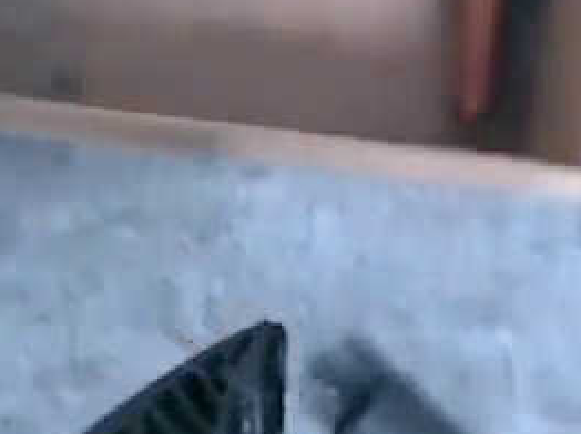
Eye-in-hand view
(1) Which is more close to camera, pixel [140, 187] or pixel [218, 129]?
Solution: pixel [218, 129]
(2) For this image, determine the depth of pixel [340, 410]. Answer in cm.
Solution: 19.3 cm
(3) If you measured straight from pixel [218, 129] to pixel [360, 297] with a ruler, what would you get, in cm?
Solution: 6.4 cm
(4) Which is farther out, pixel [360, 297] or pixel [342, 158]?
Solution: pixel [360, 297]
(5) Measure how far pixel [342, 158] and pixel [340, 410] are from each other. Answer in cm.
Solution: 7.0 cm
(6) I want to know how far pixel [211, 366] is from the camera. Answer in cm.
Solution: 11.0 cm
